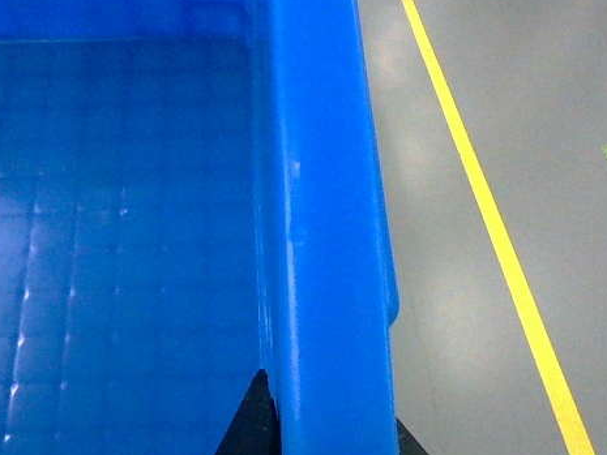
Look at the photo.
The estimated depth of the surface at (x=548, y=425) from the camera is 46.0 in.
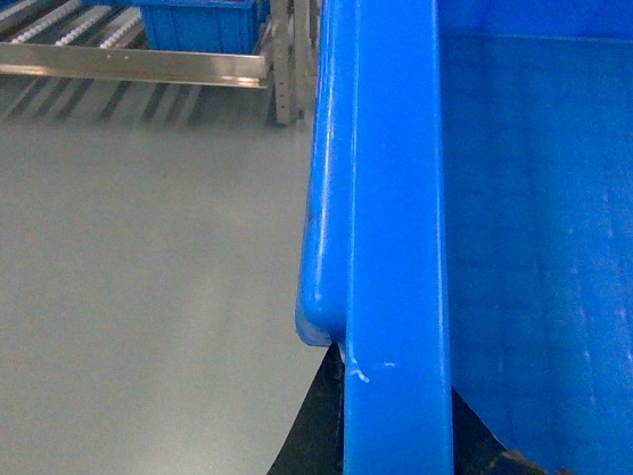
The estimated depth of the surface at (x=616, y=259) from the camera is 9.1 in.
